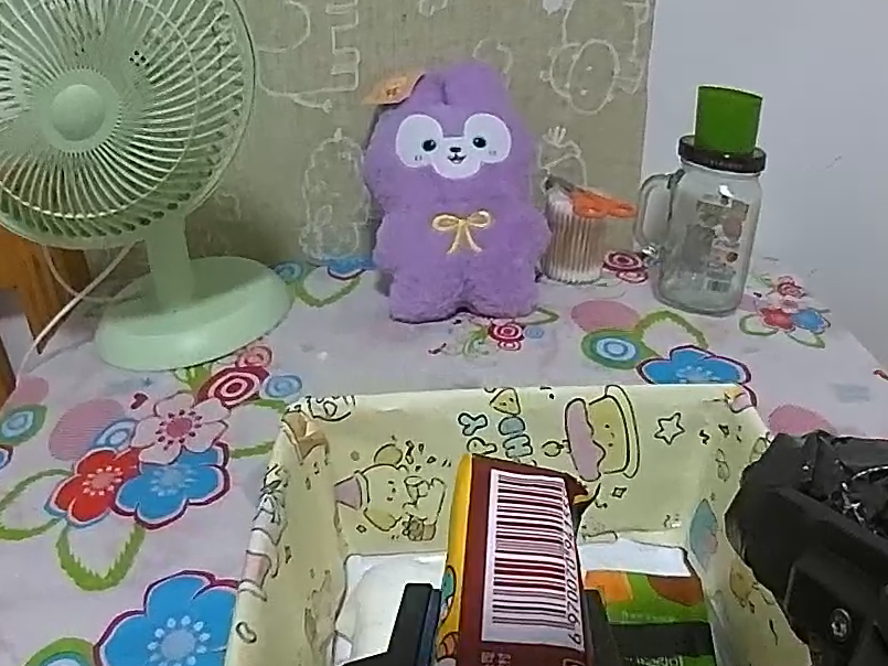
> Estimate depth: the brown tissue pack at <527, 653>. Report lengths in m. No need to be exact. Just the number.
0.09
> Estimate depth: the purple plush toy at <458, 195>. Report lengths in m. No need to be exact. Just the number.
0.49
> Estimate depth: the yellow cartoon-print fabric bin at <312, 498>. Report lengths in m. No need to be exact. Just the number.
0.27
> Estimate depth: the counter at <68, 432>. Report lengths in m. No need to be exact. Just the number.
0.41
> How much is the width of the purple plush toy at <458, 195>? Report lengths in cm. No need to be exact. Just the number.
13
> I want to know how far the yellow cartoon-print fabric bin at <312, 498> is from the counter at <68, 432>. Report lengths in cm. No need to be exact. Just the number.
26
